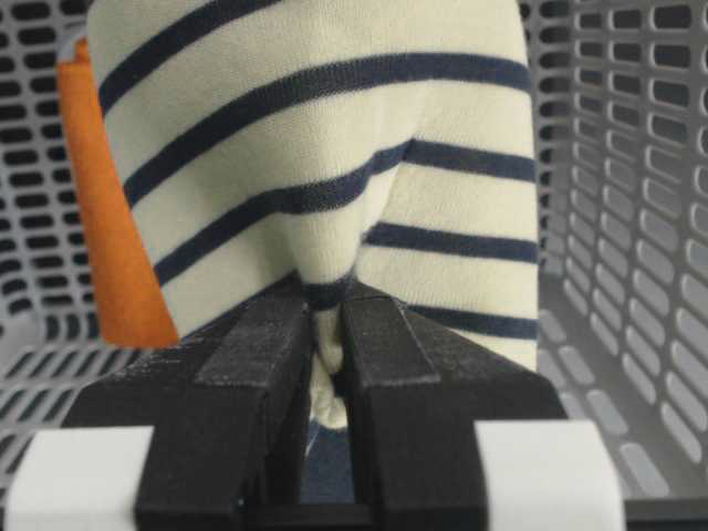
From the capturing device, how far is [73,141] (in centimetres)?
31.2

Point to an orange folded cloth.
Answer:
[105, 221]

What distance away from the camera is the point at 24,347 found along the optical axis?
1.272 feet

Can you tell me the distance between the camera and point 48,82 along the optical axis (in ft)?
1.153

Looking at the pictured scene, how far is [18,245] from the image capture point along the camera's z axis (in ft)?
1.243
